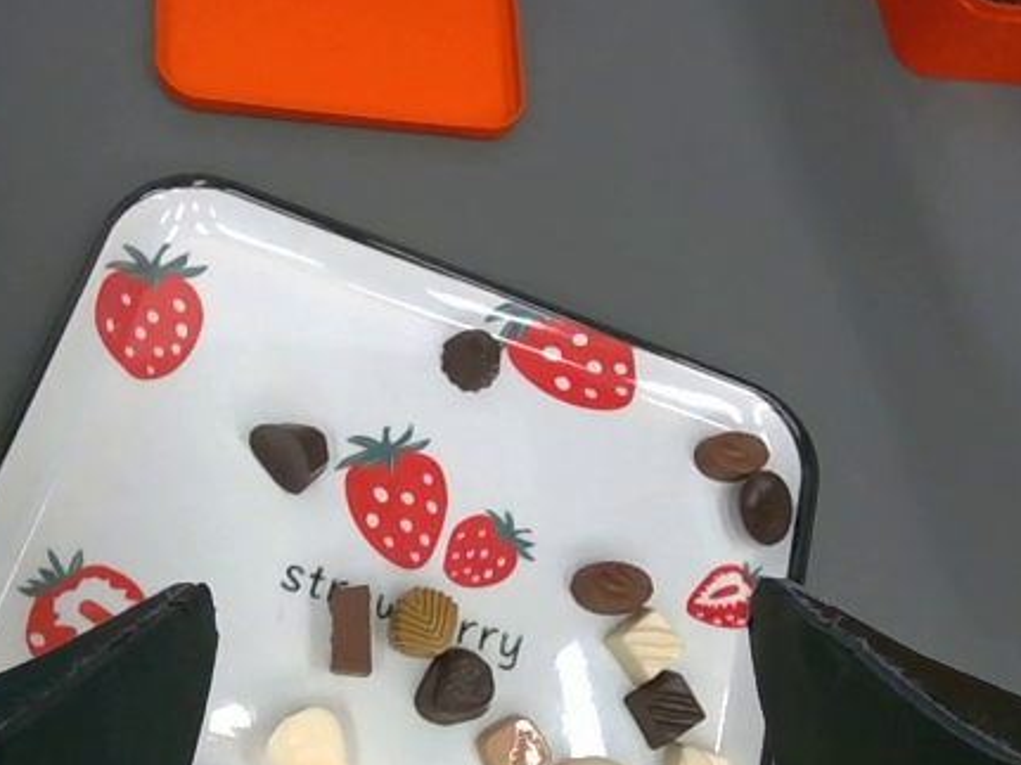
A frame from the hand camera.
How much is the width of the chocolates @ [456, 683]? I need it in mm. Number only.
29

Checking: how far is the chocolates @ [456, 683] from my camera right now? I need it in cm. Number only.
38.0

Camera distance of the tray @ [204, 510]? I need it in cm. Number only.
38.7

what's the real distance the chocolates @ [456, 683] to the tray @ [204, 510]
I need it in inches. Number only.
5.0

